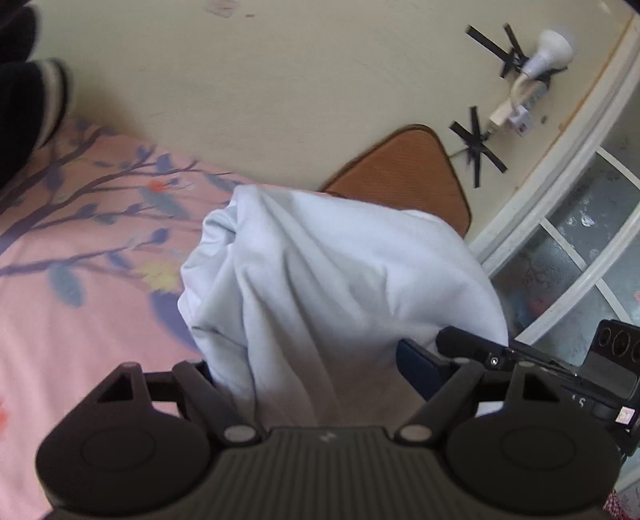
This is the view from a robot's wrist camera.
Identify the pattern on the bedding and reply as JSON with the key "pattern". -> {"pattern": "branches with leaves and flowers"}
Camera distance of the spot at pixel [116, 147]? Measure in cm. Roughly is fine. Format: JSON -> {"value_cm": 28}
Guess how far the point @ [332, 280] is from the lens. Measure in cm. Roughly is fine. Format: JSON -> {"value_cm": 13}
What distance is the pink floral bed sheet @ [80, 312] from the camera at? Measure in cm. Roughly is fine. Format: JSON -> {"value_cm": 14}
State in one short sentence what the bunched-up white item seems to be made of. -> It seems to be made of soft fabric.
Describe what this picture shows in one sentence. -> A black gripper is at a bundled white cloth on a pink patterned bed, beside a pale wall with a light bulb fixed to it and a white-framed window with panes.
